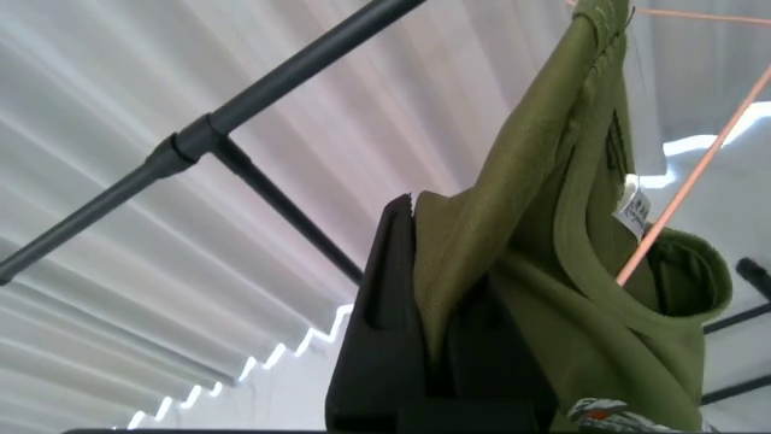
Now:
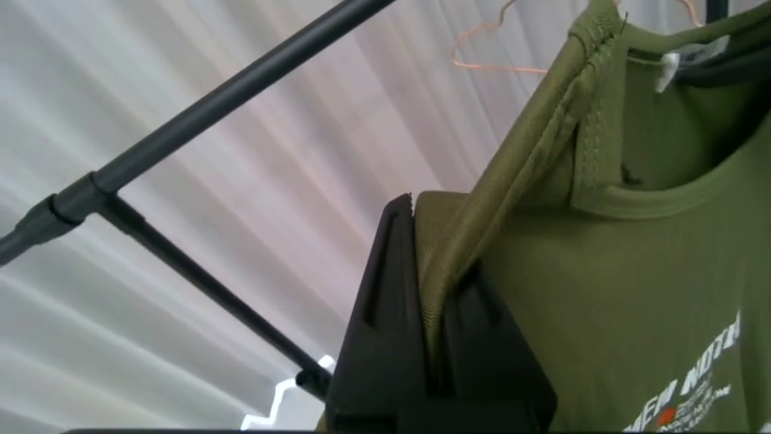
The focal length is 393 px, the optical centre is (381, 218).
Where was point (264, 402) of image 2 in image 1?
[327, 322]
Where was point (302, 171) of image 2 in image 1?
[381, 109]
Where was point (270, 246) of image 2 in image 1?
[344, 181]
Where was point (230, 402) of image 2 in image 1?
[299, 318]
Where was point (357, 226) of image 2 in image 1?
[430, 167]
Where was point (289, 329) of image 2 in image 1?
[356, 260]
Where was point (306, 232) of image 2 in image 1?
[380, 169]
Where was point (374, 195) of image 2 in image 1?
[451, 137]
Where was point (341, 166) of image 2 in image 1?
[421, 105]
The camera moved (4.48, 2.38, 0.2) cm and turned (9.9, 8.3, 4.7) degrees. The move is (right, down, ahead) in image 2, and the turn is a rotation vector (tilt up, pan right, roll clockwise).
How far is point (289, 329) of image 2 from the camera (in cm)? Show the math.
In image 1: (356, 260)
Lens distortion: small
Without the rotation = (356, 260) rotated by (-9.9, -8.3, -4.7) degrees = (303, 337)
Shift in x = 303 - 289 = 14 px
Pixels from centre = 303 - 381 = -78 px
Depth = (focal length · move right - pixels from centre · move ahead) / shift = (393 · 4.48 - (-78) · 0.2) / 14 = (1760.64 - (-15.6)) / 14 = 1776.24 / 14 = 126.9 cm
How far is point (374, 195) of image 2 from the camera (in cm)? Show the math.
In image 1: (451, 137)
Lens distortion: small
Without the rotation = (451, 137) rotated by (-9.9, -8.3, -4.7) degrees = (389, 204)
Shift in x = 389 - 374 = 15 px
Pixels from centre = 389 - 381 = 8 px
Depth = (focal length · move right - pixels from centre · move ahead) / shift = (393 · 4.48 - 8 · 0.2) / 15 = (1760.64 - 1.6) / 15 = 1759.04 / 15 = 117.3 cm
